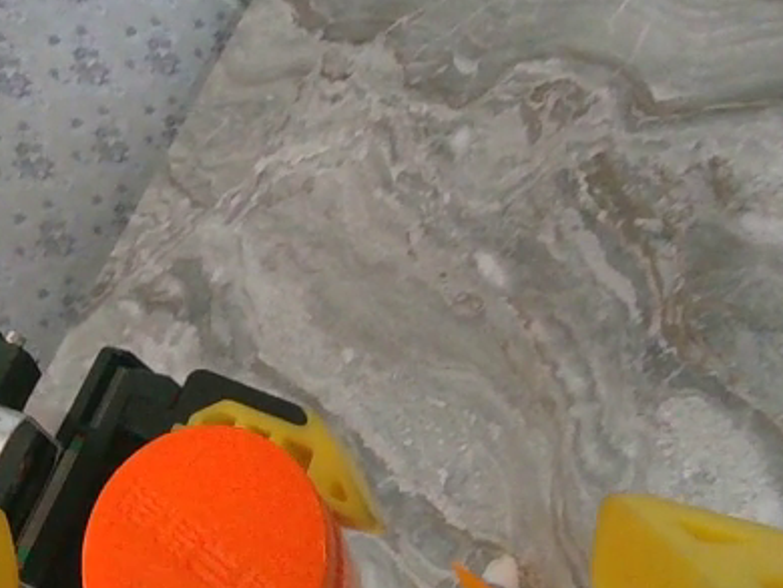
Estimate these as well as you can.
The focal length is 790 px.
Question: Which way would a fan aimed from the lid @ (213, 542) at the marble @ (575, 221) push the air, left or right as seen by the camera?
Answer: right

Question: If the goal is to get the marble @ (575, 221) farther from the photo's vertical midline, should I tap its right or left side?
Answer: left

